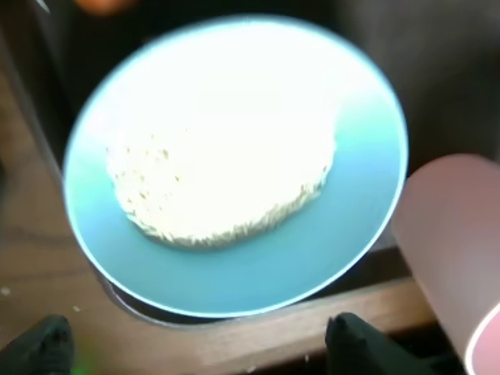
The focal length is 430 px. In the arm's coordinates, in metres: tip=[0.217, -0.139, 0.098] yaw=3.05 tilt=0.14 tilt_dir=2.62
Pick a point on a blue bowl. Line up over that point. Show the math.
Blue bowl: pixel (230, 162)
Going straight down, the gripper lands at: (169, 152)
Error right in the picture ~ 0.026 m
Error up in the picture ~ -0.006 m
Picture right, in the arm's axes = (cos(yaw), sin(yaw)) = (cos(3.05), sin(3.05)) = (-0.996, 0.091)
Picture up, in the arm's axes = (-sin(yaw), cos(yaw)) = (-0.091, -0.996)
Move = error right * picture right + error up * picture up = 0.026 * (-0.996, 0.091) + (-0.006) * (-0.091, -0.996) = (-0.025, 0.008) m
New position = tip + move = (0.217, -0.139) + (-0.025, 0.008) = (0.192, -0.131) m
Length of the move = sqrt((-0.025)**2 + 0.008**2) = 0.026 m
Lined up already (within 0.02 m)? 0.026 >= 0.02, so no
